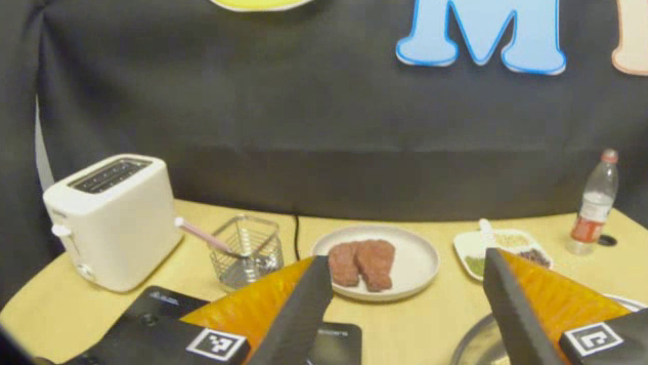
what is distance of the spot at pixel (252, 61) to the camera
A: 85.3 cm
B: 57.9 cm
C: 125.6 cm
B
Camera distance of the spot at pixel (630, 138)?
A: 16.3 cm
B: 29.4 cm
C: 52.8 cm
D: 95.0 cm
C
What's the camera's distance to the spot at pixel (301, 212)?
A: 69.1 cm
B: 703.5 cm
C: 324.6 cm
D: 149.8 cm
A
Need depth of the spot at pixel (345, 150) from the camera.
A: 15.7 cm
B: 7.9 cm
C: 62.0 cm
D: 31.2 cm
C
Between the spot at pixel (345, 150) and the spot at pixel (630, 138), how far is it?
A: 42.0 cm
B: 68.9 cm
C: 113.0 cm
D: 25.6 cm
B
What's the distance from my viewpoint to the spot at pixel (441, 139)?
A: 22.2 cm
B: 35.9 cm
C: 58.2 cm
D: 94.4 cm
C
